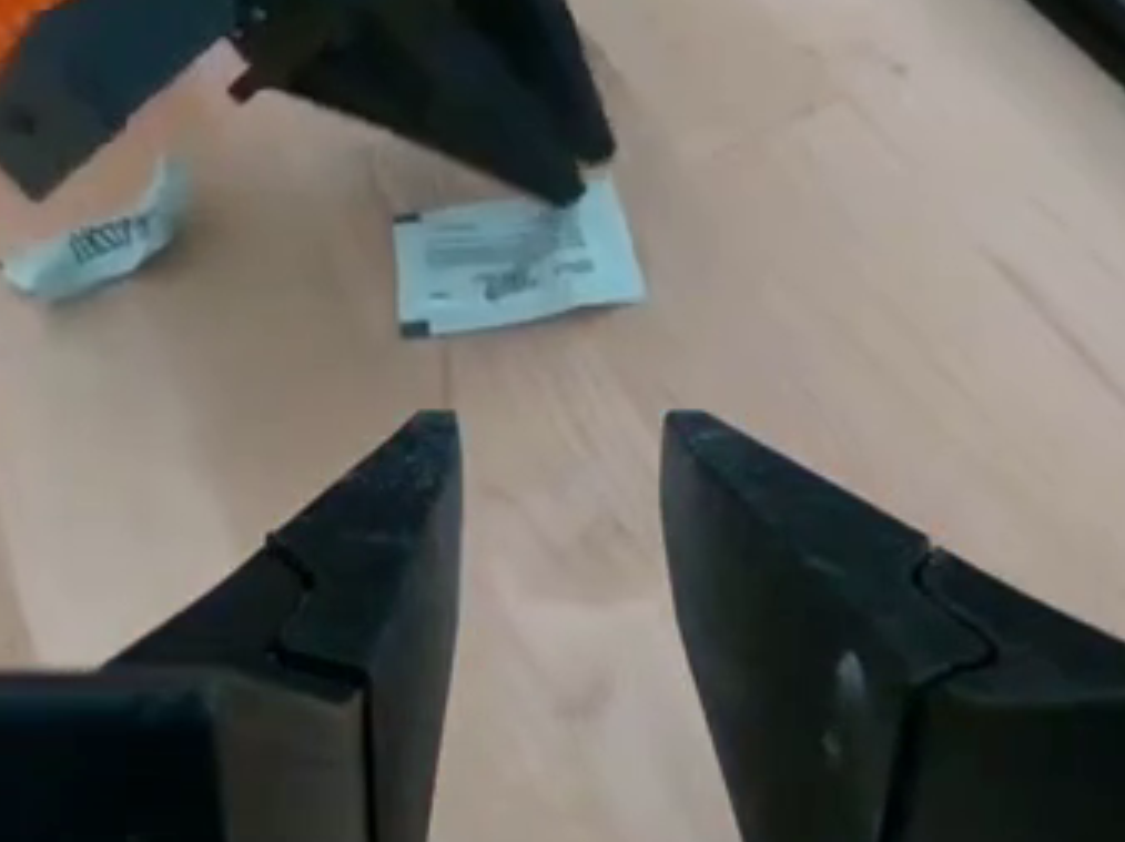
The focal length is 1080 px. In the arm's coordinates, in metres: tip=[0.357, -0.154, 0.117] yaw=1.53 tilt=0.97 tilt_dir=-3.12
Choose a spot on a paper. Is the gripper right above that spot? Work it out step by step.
Paper: pixel (500, 261)
Where the gripper would land: (568, 723)
Gap right in the picture ≈ -0.010 m
Gap up in the picture ≈ 0.108 m
Picture right, in the arm's axes = (cos(yaw), sin(yaw)) = (cos(1.53), sin(1.53)) = (0.041, 0.999)
Picture up, in the arm's axes = (-sin(yaw), cos(yaw)) = (-0.999, 0.041)
Move = gap right × picture right + gap up × picture up = -0.010 × (0.041, 0.999) + 0.108 × (-0.999, 0.041) = (-0.108, -0.006) m
Goal = tip + move = (0.357, -0.154) + (-0.108, -0.006) = (0.249, -0.160) m
Length of the move = √((-0.108)² + (-0.006)²) = 0.108 m
Lined up (within 0.02 m)? 0.108 ≥ 0.02, so no
